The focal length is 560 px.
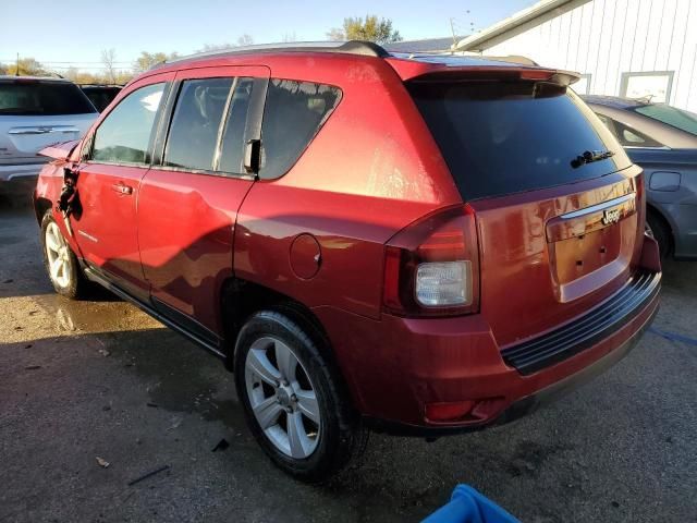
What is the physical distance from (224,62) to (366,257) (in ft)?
5.06

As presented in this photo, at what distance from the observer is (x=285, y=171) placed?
237 centimetres

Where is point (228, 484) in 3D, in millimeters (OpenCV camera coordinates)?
(-549, 1015, 2531)

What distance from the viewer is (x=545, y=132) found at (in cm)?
238

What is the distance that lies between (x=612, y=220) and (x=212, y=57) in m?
2.20

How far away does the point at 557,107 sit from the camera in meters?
2.55

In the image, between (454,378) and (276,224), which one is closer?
(454,378)

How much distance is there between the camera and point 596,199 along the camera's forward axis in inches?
91.6

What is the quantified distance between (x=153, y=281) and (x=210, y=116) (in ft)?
3.51

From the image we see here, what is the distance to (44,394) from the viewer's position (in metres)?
3.29

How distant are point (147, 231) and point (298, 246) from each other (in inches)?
53.4

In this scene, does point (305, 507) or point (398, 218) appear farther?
point (305, 507)

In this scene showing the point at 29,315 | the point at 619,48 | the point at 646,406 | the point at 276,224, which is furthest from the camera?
the point at 619,48

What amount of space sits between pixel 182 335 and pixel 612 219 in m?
2.32

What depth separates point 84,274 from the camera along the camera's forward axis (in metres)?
4.48

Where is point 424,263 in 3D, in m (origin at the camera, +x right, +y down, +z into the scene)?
(0.26, 0.01, 1.88)

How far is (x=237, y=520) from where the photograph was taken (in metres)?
2.32

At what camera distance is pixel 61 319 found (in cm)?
438

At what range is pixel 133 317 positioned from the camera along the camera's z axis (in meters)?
4.44

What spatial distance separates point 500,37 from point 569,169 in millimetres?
11770

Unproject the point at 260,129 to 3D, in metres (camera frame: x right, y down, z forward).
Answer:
(-0.40, -0.61, 2.54)

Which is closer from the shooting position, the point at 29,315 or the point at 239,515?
the point at 239,515

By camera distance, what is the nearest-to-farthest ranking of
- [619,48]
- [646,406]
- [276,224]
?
[276,224] → [646,406] → [619,48]
